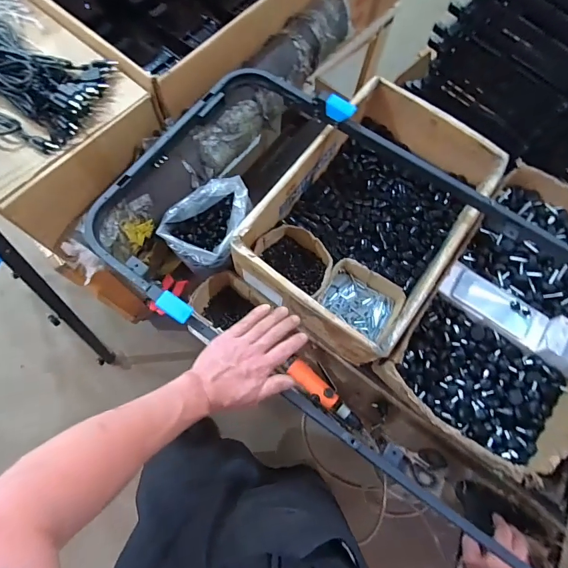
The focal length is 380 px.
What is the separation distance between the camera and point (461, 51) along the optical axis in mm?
1454

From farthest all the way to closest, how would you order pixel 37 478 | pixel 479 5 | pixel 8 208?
pixel 479 5, pixel 8 208, pixel 37 478

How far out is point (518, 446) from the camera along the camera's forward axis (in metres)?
0.717

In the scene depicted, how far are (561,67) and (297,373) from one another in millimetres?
1406

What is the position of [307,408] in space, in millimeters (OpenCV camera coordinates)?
(36, 180, 585)

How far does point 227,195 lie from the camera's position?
765mm

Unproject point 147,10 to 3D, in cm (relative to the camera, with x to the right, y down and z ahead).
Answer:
(-35.2, -71.8, 95.6)

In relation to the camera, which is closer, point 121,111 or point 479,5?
point 121,111

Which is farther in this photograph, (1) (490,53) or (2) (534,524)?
(1) (490,53)

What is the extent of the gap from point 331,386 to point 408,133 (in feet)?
2.024

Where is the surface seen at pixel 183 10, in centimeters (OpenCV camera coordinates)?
(-26.7, -74.1, 98.5)

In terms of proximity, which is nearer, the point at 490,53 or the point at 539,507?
the point at 539,507

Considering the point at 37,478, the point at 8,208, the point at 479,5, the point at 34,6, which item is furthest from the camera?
the point at 479,5

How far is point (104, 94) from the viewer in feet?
2.305

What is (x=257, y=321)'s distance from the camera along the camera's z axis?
0.594m

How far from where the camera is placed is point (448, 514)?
21.20 inches

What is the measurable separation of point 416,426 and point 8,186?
89.6 cm

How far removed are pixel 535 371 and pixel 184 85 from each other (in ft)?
2.916

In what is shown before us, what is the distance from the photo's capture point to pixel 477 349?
0.782 m

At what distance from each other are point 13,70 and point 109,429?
2.254 feet

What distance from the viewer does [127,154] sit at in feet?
2.568

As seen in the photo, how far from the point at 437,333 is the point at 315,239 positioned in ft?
1.026

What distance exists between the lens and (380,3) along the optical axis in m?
1.072
